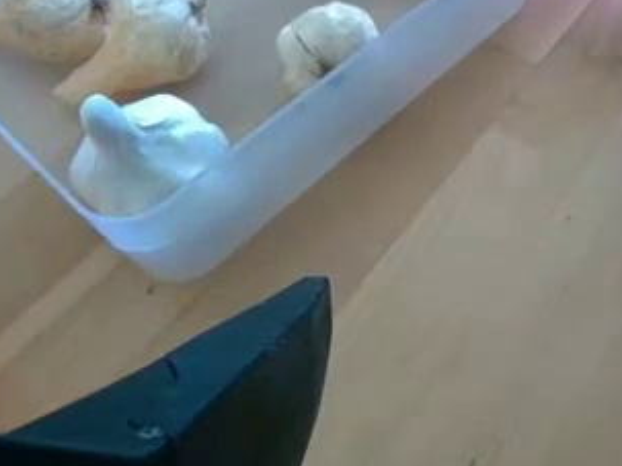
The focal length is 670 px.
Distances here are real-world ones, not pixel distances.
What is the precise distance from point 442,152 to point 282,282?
92mm

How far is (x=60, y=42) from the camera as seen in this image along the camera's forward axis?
1.014 ft

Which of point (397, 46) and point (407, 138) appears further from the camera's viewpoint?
point (407, 138)

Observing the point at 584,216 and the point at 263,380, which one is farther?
the point at 584,216

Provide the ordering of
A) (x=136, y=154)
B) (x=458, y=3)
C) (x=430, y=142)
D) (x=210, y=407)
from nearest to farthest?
1. (x=210, y=407)
2. (x=136, y=154)
3. (x=458, y=3)
4. (x=430, y=142)

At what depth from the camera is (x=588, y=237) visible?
269 mm

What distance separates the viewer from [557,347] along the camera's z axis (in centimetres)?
24.8

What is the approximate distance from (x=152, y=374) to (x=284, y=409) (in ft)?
0.06

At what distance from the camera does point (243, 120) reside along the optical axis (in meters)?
0.31

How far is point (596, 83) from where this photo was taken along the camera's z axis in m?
0.31

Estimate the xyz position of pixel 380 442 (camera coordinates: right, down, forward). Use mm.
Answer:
(25, 74, 239)

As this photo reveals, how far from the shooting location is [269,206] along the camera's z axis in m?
0.28

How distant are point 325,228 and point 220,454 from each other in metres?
0.21

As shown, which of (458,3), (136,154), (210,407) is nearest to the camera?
(210,407)

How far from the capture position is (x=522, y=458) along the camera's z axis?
0.23 meters

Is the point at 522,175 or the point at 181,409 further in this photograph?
the point at 522,175

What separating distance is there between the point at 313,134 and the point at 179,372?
0.19 meters

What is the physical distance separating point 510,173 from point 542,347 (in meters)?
0.08

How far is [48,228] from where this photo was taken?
0.29 m

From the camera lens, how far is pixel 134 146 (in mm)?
242

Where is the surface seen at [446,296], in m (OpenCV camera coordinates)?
(0.054, 0.026, 0.263)

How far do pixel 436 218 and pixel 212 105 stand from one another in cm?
11.5

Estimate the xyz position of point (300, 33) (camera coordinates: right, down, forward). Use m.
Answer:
(-0.004, -0.083, 0.281)
